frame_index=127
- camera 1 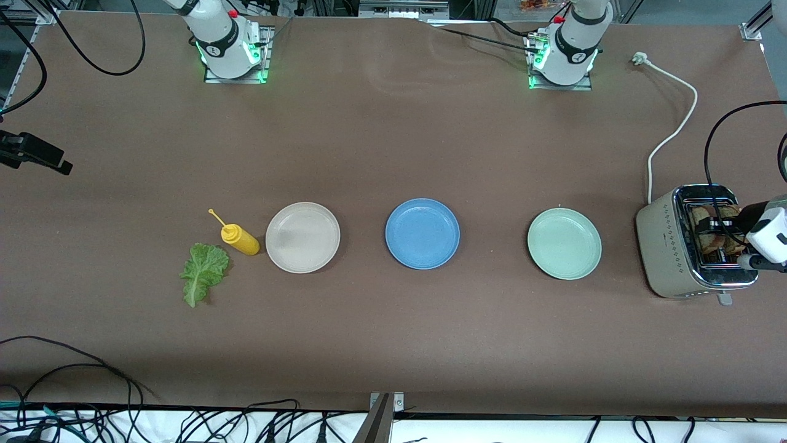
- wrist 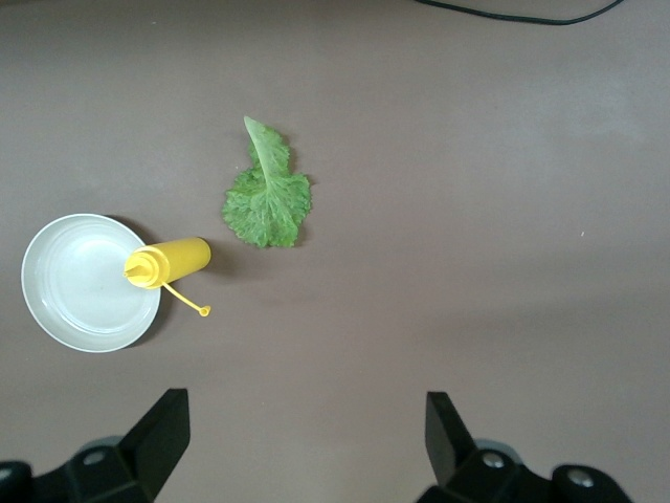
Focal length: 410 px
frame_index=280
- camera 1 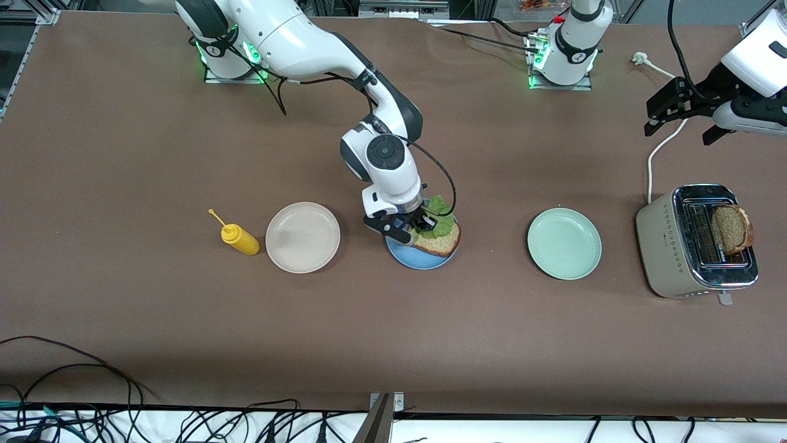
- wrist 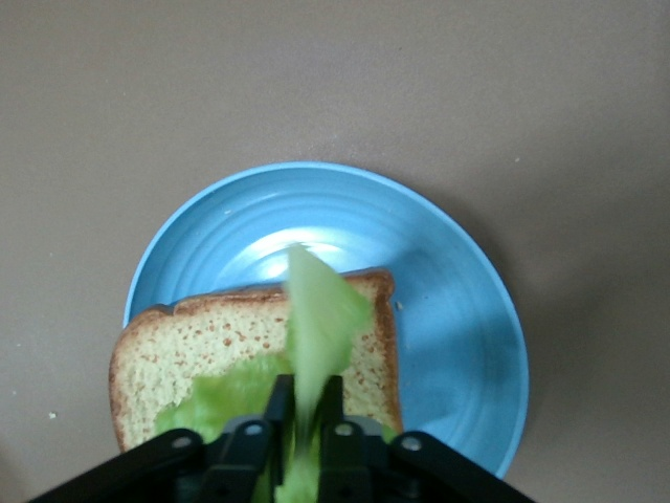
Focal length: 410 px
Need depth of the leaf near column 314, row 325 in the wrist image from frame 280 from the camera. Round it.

15 centimetres.

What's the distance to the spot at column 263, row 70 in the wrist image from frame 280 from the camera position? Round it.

20 centimetres.

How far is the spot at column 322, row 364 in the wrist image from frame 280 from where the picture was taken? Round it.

15 centimetres.

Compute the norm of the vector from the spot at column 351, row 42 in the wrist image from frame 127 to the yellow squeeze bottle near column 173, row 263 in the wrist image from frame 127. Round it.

36 centimetres.

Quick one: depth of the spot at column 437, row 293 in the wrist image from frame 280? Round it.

19 centimetres.

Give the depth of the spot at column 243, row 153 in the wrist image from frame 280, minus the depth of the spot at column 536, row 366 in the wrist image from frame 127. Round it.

-36 centimetres.

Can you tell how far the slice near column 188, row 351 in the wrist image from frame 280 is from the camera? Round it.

19 centimetres.

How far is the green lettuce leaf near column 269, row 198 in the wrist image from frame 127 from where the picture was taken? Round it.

54 centimetres.

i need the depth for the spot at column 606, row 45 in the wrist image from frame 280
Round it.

17 centimetres.

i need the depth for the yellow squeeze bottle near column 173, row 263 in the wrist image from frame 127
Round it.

45 centimetres.

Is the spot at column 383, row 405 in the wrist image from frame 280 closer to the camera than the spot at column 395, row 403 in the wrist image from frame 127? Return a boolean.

True

